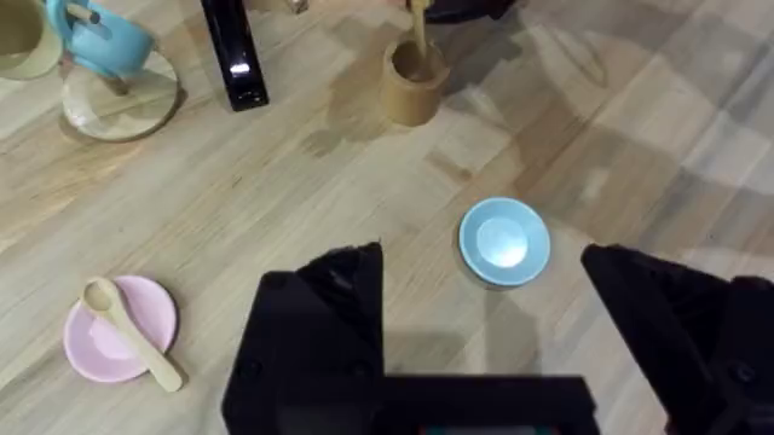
The span of the light blue plate at <503, 231> from edge to edge is 8 centimetres.
Seen from the camera, the light blue plate at <503, 231> lies at a depth of 39 centimetres.
